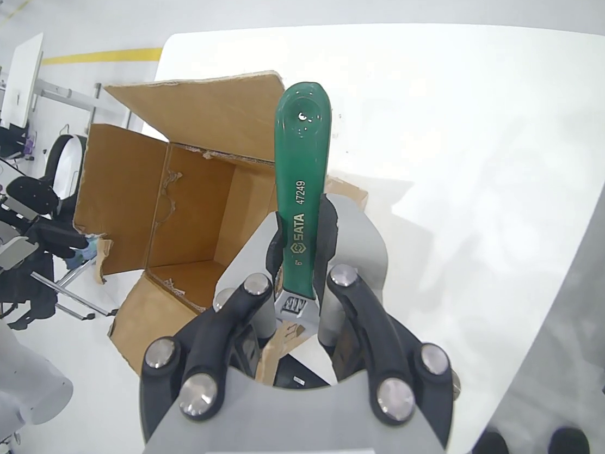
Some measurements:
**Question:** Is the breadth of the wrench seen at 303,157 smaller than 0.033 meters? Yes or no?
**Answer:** Yes.

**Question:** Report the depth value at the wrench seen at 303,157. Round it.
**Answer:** 10 centimeters.

